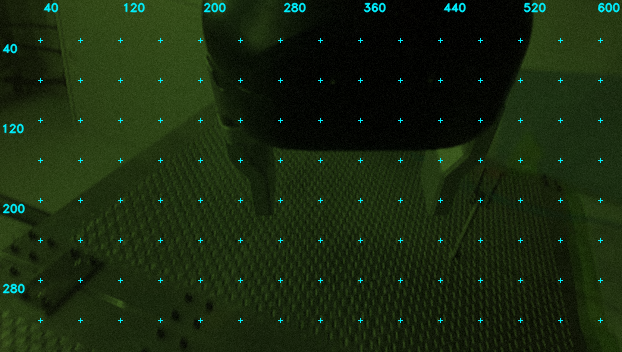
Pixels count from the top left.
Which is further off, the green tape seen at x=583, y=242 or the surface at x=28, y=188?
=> surface at x=28, y=188
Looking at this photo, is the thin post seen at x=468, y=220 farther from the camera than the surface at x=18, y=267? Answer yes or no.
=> yes
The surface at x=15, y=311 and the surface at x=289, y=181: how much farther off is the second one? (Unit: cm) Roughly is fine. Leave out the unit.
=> 32
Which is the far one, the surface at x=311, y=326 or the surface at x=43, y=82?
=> surface at x=43, y=82
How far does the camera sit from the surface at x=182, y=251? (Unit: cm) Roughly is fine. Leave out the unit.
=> 65
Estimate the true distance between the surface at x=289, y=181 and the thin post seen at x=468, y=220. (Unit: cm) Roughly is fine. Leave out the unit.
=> 33
